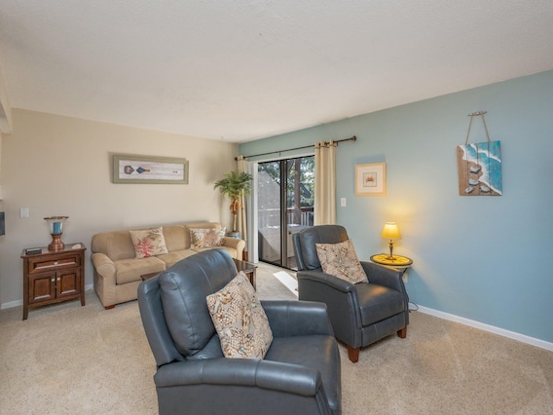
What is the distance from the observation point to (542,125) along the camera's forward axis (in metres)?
2.44

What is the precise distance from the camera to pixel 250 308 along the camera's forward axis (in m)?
1.65

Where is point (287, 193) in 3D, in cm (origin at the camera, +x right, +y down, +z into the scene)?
(21, -25, 514)

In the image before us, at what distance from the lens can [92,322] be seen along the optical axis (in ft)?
10.2

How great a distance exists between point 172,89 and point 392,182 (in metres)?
2.69

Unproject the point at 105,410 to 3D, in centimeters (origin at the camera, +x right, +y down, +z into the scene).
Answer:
(-109, 129, 185)

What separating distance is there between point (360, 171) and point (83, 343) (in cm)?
355

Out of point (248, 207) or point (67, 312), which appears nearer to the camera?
point (67, 312)

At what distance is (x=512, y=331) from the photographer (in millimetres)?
2638

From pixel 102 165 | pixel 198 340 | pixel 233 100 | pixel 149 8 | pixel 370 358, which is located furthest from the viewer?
pixel 102 165

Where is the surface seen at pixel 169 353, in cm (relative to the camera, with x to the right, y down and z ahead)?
(-51, 69, 138)

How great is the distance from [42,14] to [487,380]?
151 inches

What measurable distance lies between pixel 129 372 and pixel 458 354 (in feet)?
8.81

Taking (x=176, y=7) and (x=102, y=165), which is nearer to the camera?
(x=176, y=7)

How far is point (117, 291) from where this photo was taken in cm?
349

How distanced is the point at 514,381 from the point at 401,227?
1719 millimetres

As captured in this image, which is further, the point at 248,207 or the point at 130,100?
the point at 248,207

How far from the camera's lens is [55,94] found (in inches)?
122

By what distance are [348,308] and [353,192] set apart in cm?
195

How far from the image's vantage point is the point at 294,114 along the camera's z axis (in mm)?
3756

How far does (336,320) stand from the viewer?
95.3 inches

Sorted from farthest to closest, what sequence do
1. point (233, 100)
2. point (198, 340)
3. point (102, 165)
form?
point (102, 165) > point (233, 100) > point (198, 340)

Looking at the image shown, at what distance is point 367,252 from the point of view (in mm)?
3752
